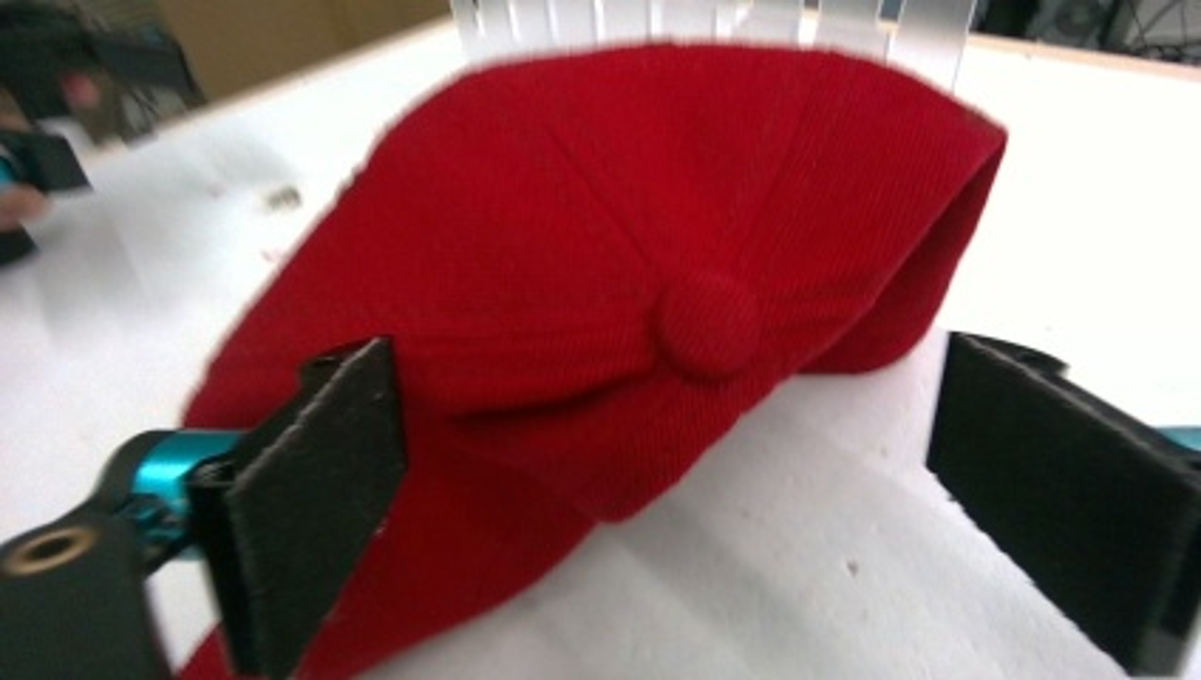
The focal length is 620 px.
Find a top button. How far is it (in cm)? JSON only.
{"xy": [706, 324], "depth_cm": 9.6}
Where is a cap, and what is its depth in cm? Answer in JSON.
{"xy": [652, 225], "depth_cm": 10.6}
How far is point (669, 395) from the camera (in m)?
0.098
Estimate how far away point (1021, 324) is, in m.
0.192
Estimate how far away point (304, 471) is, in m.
0.065
